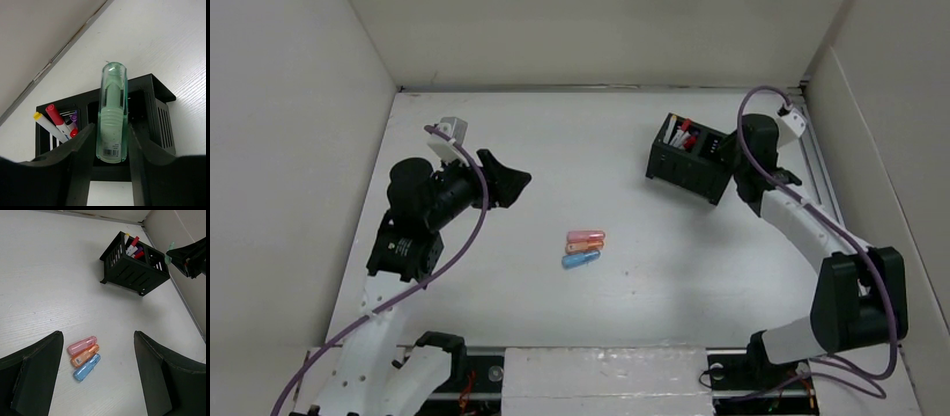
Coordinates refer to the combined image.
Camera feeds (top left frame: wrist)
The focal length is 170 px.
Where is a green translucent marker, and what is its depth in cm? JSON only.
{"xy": [113, 99], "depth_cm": 14.0}
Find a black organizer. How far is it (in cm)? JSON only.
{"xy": [159, 116], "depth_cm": 18.2}
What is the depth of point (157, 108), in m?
0.172
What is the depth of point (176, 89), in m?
0.289
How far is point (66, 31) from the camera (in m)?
0.447
